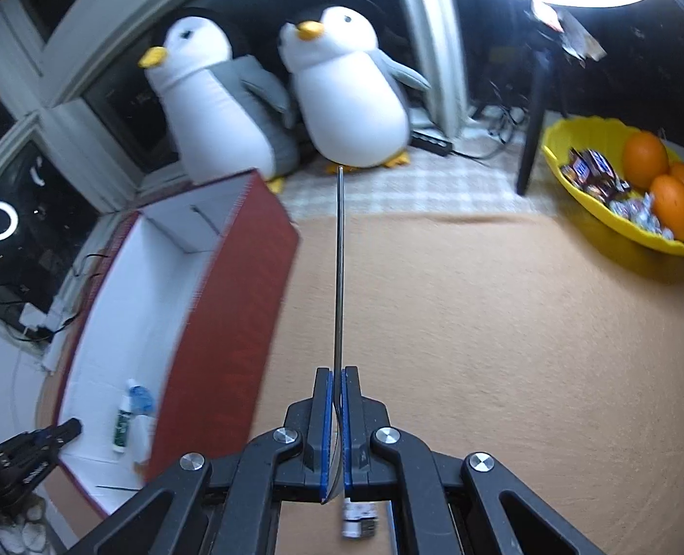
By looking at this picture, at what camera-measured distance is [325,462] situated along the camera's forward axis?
0.069 m

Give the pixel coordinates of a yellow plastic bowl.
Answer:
(598, 209)

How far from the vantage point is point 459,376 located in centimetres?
20.4

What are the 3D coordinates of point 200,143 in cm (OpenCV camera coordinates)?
(-17.9, -17.5, 32.9)

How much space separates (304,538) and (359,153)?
1.264ft

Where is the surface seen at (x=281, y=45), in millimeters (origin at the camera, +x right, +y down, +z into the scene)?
(-65, -262, 258)

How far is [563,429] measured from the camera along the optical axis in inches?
6.07

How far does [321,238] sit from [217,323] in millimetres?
157

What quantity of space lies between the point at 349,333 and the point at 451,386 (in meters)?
0.095

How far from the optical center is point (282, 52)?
26.6 centimetres

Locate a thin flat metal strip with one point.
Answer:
(339, 272)

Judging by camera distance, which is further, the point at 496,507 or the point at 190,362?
the point at 190,362

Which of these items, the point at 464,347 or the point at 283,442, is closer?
the point at 283,442

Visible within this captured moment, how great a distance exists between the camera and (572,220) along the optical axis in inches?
9.49

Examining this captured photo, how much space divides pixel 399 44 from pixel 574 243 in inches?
12.71

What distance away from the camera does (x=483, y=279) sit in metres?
0.239

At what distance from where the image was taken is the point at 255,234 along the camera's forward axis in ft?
0.792

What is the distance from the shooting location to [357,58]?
0.252m

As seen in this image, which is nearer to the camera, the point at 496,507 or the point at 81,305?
the point at 496,507
